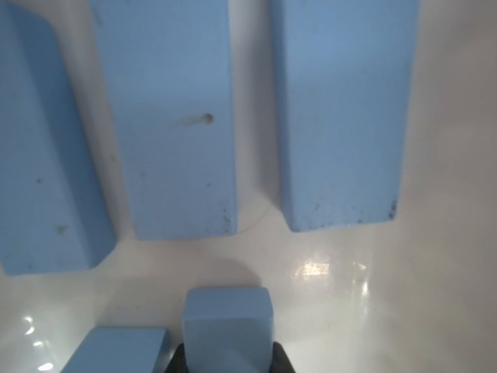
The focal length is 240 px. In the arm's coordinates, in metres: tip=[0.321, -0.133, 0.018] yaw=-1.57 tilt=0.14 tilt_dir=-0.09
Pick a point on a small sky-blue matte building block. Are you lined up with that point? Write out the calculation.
Small sky-blue matte building block: at (226, 316)
Where the gripper would land: (231, 353)
Error right in the picture ~ -0.002 m
Error up in the picture ~ 0.028 m
Picture right, in the arm's axes = (cos(yaw), sin(yaw)) = (cos(-1.57), sin(-1.57)) = (0.001, -1.000)
Picture up, in the arm's axes = (-sin(yaw), cos(yaw)) = (1.000, 0.001)
Move = error right * picture right + error up * picture up = -0.002 * (0.001, -1.000) + 0.028 * (1.000, 0.001) = (0.028, 0.002) m
New position = tip + move = (0.321, -0.133) + (0.028, 0.002) = (0.349, -0.131) m
Distance to move = sqrt(0.028**2 + 0.002**2) = 0.028 m
Lined up (within 0.02 m)? 0.028 >= 0.02, so no
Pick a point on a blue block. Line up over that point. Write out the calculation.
Blue block: at (162, 41)
Where the gripper would land: (231, 353)
Error right in the picture ~ -0.015 m
Error up in the picture ~ 0.096 m
Picture right, in the arm's axes = (cos(yaw), sin(yaw)) = (cos(-1.57), sin(-1.57)) = (0.001, -1.000)
Picture up, in the arm's axes = (-sin(yaw), cos(yaw)) = (1.000, 0.001)
Move = error right * picture right + error up * picture up = -0.015 * (0.001, -1.000) + 0.096 * (1.000, 0.001) = (0.096, 0.015) m
New position = tip + move = (0.321, -0.133) + (0.096, 0.015) = (0.417, -0.118) m
Distance to move = sqrt(0.096**2 + 0.015**2) = 0.097 m
Lined up to begin with (within 0.02 m)? 0.097 >= 0.02, so no
